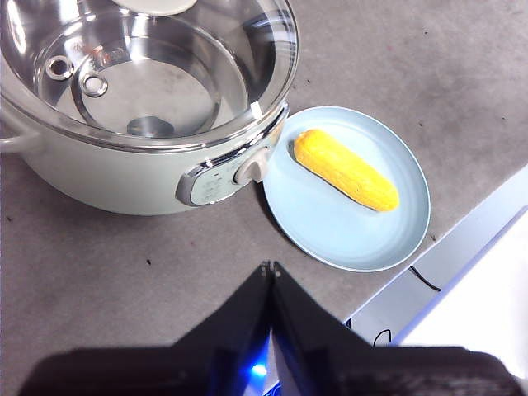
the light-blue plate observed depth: 403 mm
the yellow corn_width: 44 mm
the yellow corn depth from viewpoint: 408 mm
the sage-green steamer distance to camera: 273 mm
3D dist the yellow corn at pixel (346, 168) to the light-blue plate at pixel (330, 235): 75 mm
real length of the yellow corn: 135 mm
